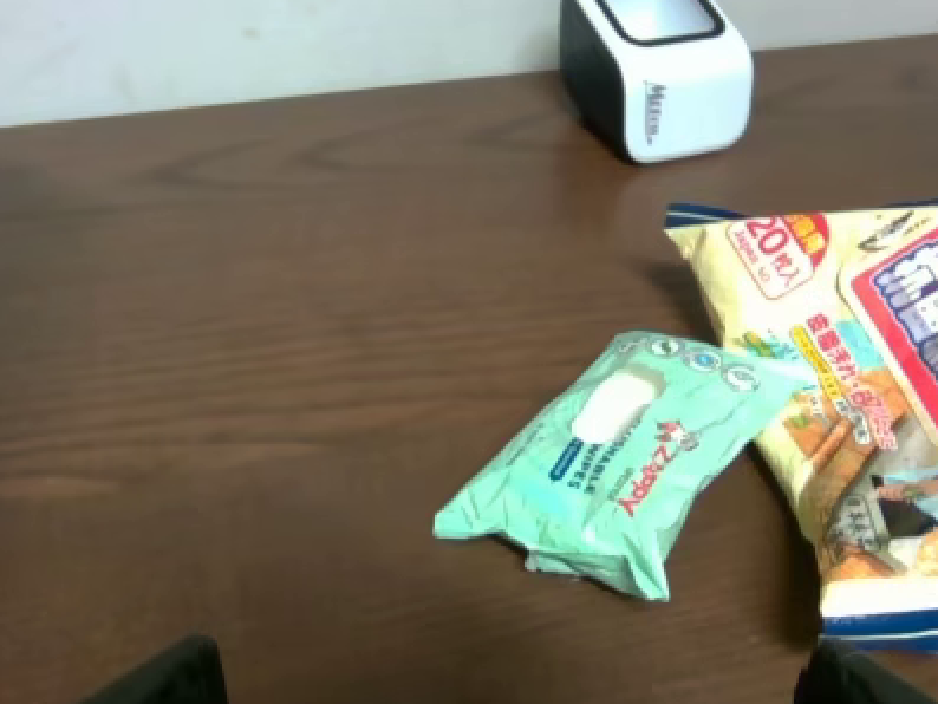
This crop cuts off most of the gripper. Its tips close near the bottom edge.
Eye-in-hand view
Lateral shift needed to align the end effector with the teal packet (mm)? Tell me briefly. 26 mm right to line up with the teal packet.
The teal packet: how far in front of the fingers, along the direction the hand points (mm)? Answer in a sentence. That'd be 140 mm.
